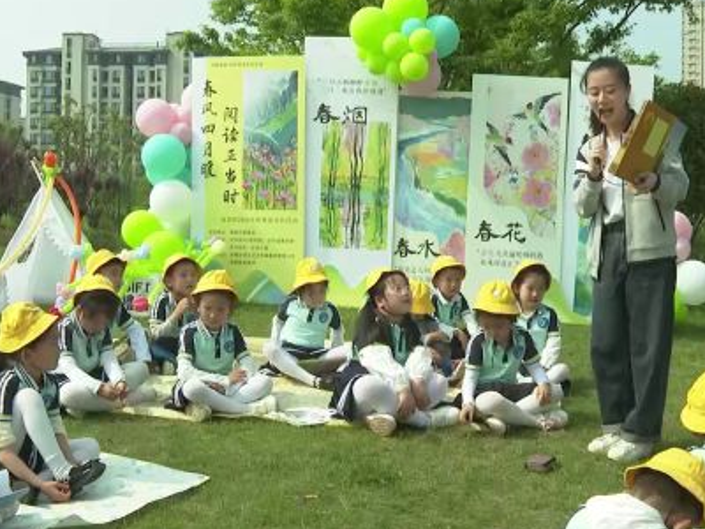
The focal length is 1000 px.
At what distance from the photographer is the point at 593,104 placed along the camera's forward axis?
5060 millimetres

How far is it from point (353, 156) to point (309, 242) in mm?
986

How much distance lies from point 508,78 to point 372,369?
16.1 ft

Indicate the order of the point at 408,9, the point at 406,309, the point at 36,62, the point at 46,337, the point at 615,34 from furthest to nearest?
1. the point at 36,62
2. the point at 615,34
3. the point at 408,9
4. the point at 406,309
5. the point at 46,337

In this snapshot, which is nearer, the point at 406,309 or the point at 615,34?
the point at 406,309

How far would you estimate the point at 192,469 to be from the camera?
490cm

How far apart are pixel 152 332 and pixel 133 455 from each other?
2.33 meters

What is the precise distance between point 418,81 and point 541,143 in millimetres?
1375

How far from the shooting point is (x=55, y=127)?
32193mm

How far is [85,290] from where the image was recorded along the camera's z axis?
584 cm

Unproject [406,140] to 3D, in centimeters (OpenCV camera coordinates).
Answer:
(54, -125, 1010)

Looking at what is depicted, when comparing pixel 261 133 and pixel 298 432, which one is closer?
pixel 298 432

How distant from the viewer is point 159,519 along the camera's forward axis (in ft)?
13.5

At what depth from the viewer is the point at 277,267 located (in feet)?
33.6

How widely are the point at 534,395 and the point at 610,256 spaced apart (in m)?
1.04

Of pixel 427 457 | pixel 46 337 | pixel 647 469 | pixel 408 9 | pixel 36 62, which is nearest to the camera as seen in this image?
pixel 647 469

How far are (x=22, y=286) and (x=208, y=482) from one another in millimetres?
6351

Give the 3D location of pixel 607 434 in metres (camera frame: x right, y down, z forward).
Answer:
(1.35, 0.90, 5.28)

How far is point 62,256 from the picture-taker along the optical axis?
10660 mm

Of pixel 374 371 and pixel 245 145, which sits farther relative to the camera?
pixel 245 145

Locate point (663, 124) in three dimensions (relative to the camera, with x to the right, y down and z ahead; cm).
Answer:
(149, -67, 478)

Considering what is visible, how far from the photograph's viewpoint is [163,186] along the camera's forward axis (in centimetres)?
1021

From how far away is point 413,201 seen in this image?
33.1 feet
